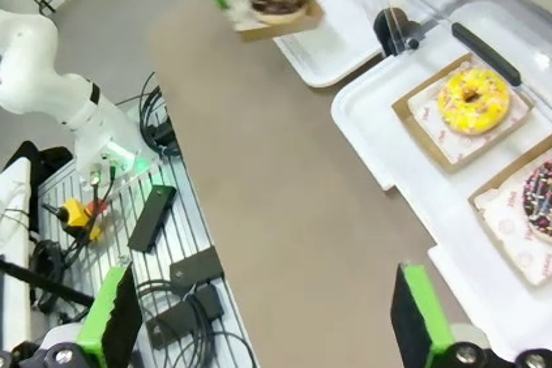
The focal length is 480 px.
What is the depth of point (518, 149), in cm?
50.8
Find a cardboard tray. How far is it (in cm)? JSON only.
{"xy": [248, 26], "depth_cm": 71.0}
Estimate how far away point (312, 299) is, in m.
0.559
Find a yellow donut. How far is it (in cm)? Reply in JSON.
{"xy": [474, 101], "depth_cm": 54.9}
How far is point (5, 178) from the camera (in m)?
1.297
